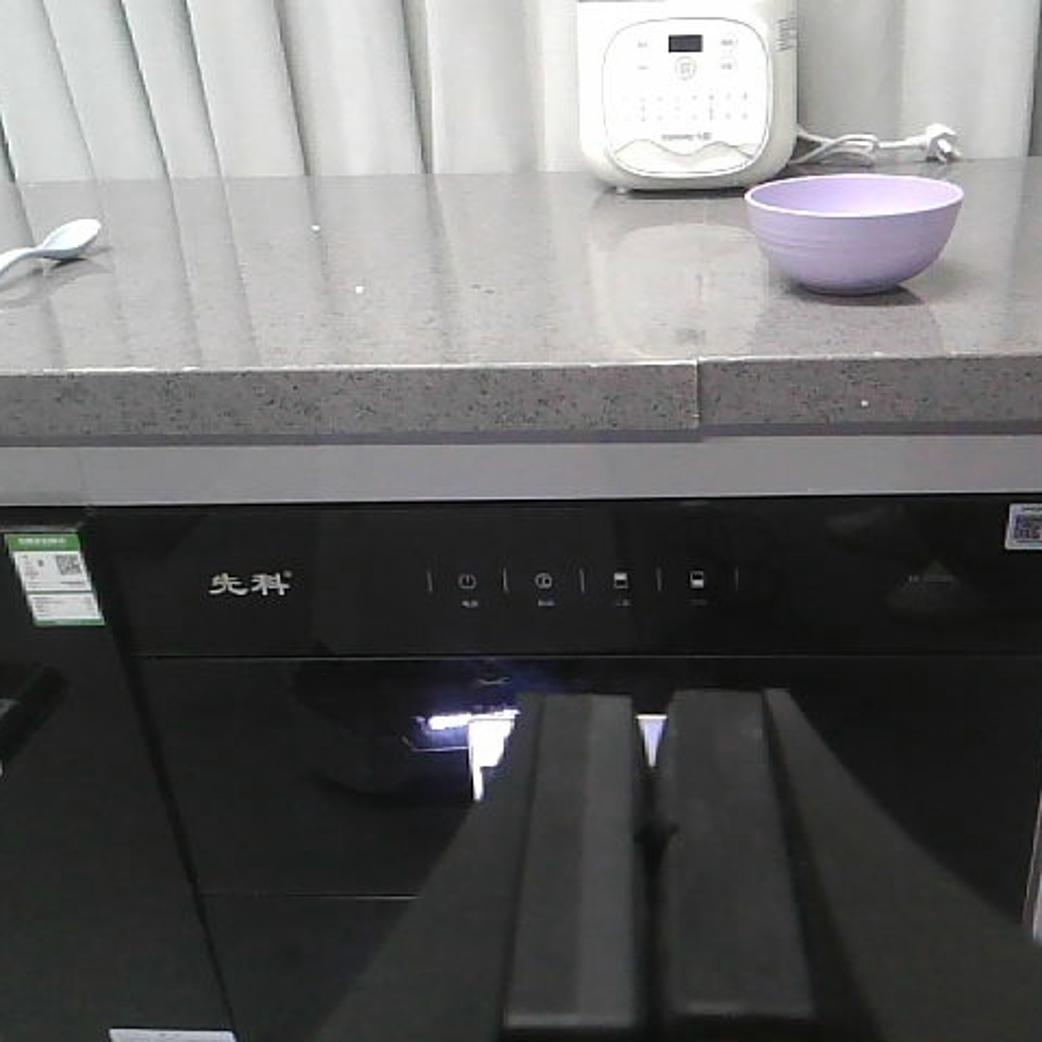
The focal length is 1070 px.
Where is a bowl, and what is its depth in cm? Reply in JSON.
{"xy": [841, 233], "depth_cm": 63.6}
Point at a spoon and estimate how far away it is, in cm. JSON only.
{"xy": [66, 244], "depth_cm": 84.0}
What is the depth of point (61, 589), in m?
0.672
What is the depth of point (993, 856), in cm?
73.2
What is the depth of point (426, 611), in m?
0.678
